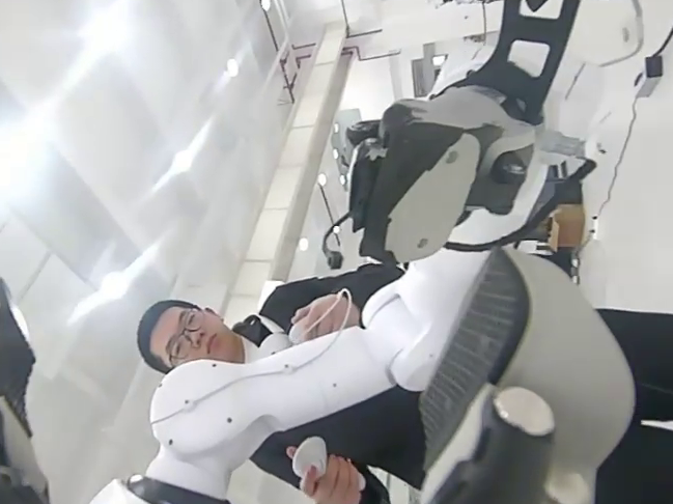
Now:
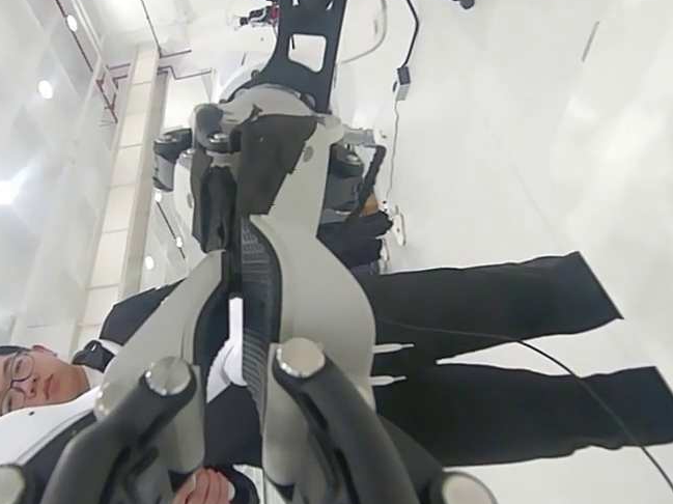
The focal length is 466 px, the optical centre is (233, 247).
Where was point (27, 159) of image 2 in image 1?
[206, 132]
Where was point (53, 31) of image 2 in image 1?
[247, 11]
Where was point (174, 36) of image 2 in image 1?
[366, 15]
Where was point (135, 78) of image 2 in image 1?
[318, 58]
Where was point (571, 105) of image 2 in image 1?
out of view
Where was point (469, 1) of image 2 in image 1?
out of view
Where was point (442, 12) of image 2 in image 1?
out of view
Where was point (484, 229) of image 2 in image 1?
out of view
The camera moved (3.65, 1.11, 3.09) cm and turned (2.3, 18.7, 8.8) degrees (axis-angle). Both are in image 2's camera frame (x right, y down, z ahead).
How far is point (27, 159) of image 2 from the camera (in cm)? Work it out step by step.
In image 1: (206, 132)
Lens distortion: small
Corrected for the turn = (206, 132) rotated by (-2.3, -18.7, -8.8) degrees = (28, 161)
Shift in y = 161 - 159 = 2 px, too small to triangulate
Depth ≈ 518.8 cm
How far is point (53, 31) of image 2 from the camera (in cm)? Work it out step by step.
In image 1: (247, 11)
Lens distortion: small
Corrected for the turn = (247, 11) rotated by (-2.3, -18.7, -8.8) degrees = (55, 34)
Shift in y = 34 - 31 = 3 px, too small to triangulate
Depth ≈ 582.1 cm
